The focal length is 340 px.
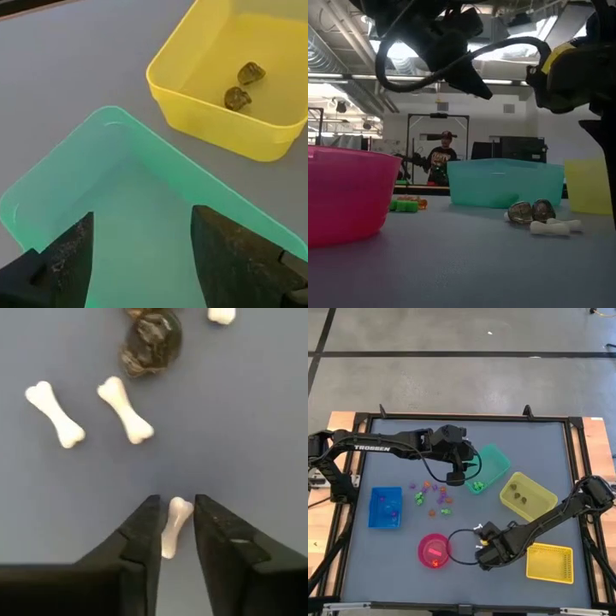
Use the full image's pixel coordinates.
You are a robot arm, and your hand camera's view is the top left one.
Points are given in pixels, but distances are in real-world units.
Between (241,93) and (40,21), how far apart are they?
285 mm

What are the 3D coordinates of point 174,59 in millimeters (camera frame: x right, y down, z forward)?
(17, -84, 315)

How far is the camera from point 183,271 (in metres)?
0.267

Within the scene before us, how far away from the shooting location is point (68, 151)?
0.895ft

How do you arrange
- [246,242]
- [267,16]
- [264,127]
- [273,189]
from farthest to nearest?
[267,16]
[273,189]
[264,127]
[246,242]

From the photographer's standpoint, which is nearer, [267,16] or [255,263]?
[255,263]

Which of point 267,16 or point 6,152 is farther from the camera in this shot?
point 267,16

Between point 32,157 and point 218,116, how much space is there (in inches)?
7.51

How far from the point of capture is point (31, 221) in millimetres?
274

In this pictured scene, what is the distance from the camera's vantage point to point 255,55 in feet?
1.183

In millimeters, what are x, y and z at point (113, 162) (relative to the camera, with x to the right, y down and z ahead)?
(-38, 8, 312)

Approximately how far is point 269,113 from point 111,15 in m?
0.230

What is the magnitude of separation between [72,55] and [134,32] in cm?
7.9

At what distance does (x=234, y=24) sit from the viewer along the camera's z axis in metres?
0.385

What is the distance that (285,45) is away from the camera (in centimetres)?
36.1

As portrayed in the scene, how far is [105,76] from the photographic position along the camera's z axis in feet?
1.246

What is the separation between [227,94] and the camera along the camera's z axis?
1.089ft
